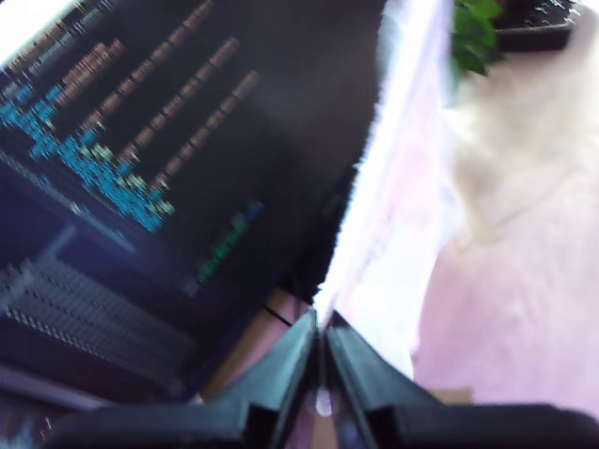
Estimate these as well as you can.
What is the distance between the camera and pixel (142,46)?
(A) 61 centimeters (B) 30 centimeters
B
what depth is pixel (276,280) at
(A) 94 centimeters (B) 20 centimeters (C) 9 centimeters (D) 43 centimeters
D
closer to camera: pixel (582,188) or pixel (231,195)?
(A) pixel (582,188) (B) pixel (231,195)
B
